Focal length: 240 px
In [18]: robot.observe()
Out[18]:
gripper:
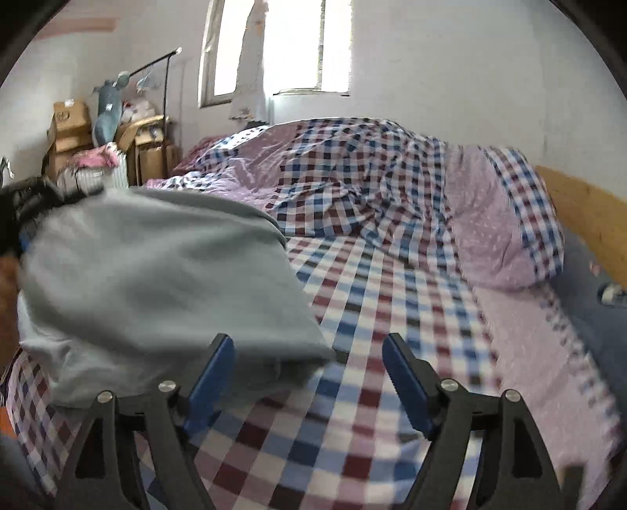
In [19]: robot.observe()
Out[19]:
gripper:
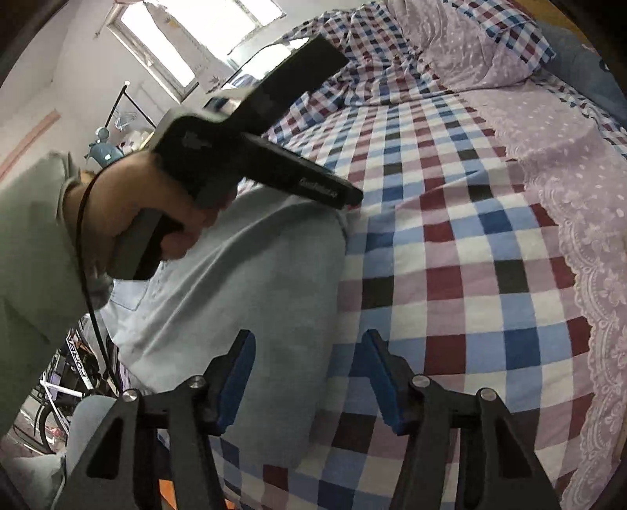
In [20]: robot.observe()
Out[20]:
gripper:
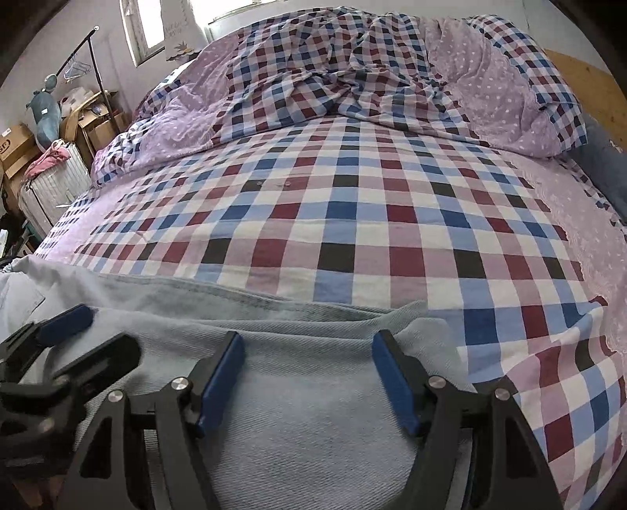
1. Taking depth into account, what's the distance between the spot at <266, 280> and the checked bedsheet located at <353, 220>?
Roughly 8.4 cm in a straight line.
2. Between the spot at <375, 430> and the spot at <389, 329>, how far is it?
~5.7 cm
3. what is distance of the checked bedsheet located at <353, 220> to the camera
The depth is 18.9 cm.
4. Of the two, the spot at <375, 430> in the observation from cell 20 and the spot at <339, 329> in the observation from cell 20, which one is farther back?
It would be the spot at <339, 329> in the observation from cell 20.
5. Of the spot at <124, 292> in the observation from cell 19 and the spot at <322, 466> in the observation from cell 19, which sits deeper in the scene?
The spot at <124, 292> in the observation from cell 19 is further.
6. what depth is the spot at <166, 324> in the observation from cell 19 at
23.4 cm from the camera.
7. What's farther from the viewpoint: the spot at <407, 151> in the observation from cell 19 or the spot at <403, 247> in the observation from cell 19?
I'd go with the spot at <407, 151> in the observation from cell 19.
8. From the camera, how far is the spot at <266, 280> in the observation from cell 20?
I'd estimate 16.4 cm.
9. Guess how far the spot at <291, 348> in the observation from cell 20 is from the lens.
Roughly 12.1 cm.
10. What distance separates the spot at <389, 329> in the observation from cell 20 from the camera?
About 12.5 cm.
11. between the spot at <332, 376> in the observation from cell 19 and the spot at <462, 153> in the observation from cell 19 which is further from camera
I think the spot at <462, 153> in the observation from cell 19.
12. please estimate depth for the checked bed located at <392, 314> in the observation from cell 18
36.8 cm.
